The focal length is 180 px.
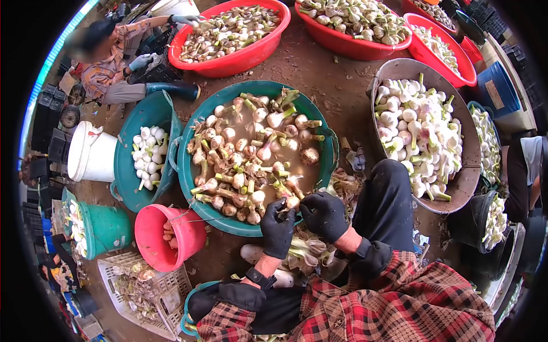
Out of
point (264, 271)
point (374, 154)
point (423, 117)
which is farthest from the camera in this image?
point (374, 154)

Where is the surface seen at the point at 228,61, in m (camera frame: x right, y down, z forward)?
(-0.249, -0.503, 0.613)

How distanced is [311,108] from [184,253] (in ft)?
2.16

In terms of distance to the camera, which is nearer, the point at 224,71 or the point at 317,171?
the point at 317,171

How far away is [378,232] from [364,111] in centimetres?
59.6

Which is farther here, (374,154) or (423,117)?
(374,154)

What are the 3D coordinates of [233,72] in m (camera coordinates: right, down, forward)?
(-0.266, -0.528, 0.744)

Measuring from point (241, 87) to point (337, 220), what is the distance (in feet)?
1.85

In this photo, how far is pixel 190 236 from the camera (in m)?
0.55

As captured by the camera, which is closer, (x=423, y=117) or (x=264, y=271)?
(x=264, y=271)

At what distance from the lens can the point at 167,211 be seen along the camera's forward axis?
1.609 ft

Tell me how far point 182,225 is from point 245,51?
0.72 metres

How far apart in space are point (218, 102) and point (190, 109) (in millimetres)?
286

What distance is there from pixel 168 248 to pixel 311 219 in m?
0.67

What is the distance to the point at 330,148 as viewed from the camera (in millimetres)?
533

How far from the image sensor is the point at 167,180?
1.936 ft

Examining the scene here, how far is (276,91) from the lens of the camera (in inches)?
22.63

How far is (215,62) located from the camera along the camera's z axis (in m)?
0.60

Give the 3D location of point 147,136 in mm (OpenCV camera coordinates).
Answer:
(-719, -209, 682)

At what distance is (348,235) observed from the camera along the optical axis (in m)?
0.32

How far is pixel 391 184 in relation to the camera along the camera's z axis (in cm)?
37.3

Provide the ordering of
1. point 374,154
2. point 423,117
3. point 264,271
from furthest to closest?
point 374,154
point 423,117
point 264,271

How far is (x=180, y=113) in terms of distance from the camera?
30.41 inches
